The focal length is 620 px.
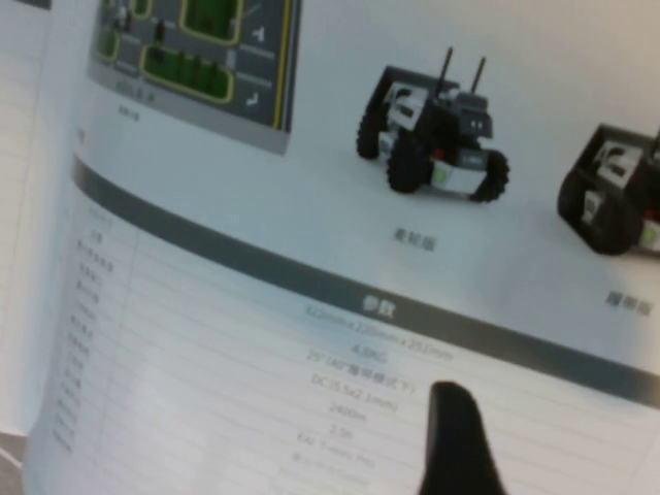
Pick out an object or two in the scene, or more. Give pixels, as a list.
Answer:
- page [310, 310]

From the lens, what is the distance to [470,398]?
10.8 cm

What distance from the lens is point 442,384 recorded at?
11.2cm

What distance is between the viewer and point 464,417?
0.328 ft

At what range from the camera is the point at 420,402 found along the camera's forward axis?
0.135 meters

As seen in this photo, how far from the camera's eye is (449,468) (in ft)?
0.284
